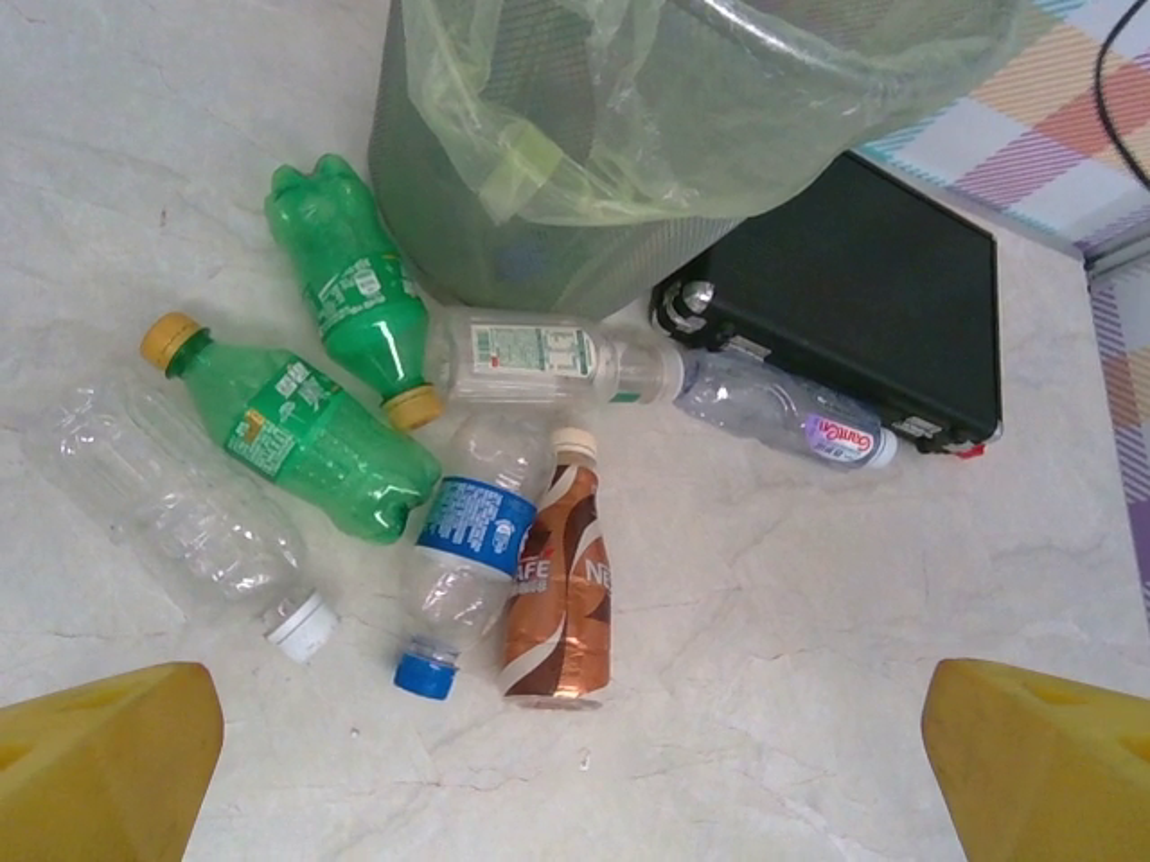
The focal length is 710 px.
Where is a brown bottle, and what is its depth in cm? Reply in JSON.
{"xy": [557, 656], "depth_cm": 36.5}
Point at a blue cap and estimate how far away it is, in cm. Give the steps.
Pixel: (424, 677)
Opposite edges: (397, 667), (450, 685)
Apparent size = √((450 − 397)² + (685 − 667)²) = 56 px
True size ≈ 2.9 cm
Depth = focal length × true size ÷ apparent size = 710 × 2.9 ÷ 56 = 36.8 cm
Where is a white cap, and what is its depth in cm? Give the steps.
Pixel: (309, 627)
Opposite edges: (291, 614), (323, 646)
Apparent size = √((323 − 291)² + (646 − 614)²) = 45 px
True size ≈ 2.2 cm
Depth = focal length × true size ÷ apparent size = 710 × 2.2 ÷ 45 = 34.7 cm
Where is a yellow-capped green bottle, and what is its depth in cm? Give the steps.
Pixel: (277, 413)
Opposite edges: (150, 327), (413, 507)
Apparent size = √((413 − 150)² + (507 − 327)²) = 319 px
True size ≈ 15.8 cm
Depth = focal length × true size ÷ apparent size = 710 × 15.8 ÷ 319 = 35.2 cm
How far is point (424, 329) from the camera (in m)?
0.403
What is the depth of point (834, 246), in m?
0.535
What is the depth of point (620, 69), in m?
0.230
